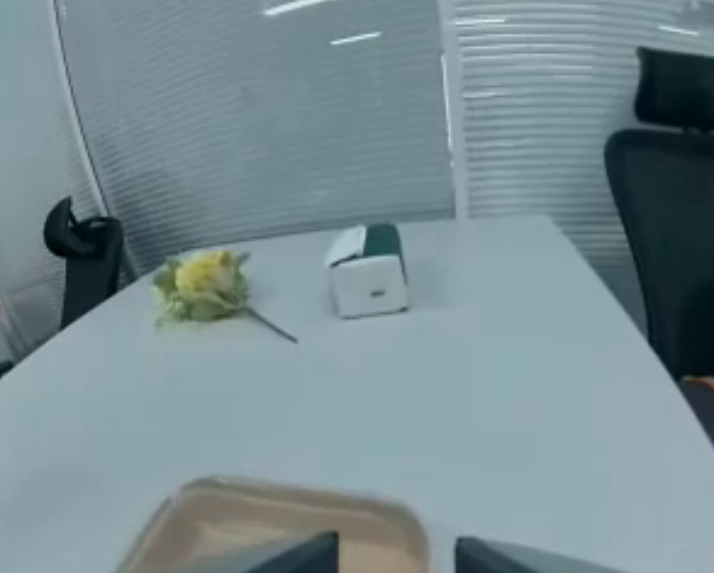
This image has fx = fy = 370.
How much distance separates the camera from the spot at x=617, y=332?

roughly 34.1 cm

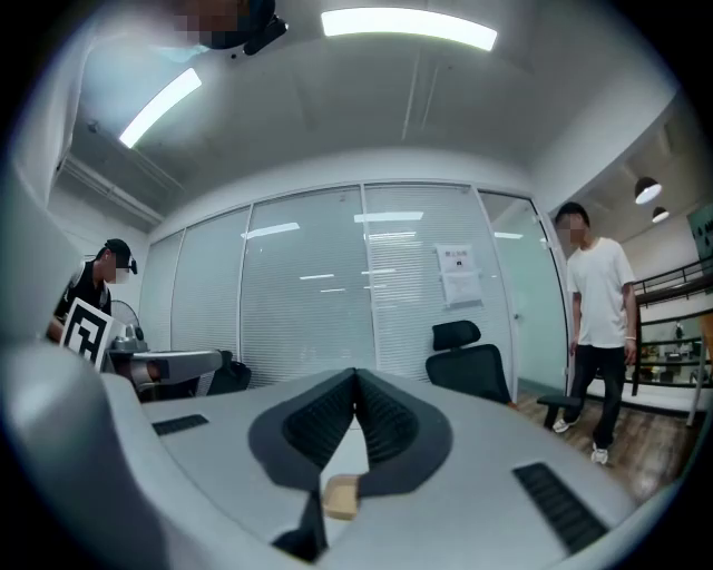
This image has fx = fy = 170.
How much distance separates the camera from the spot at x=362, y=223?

roughly 131.3 cm

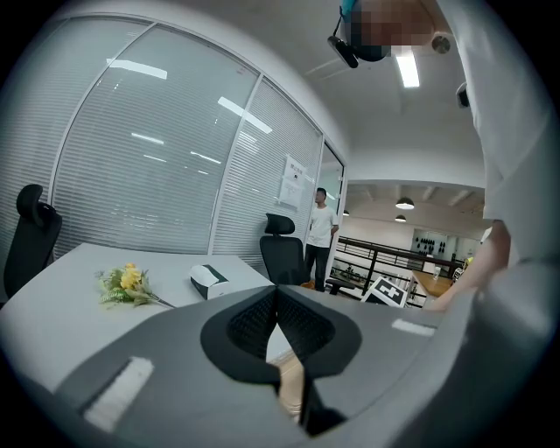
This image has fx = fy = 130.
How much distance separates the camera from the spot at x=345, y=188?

roughly 235.9 cm

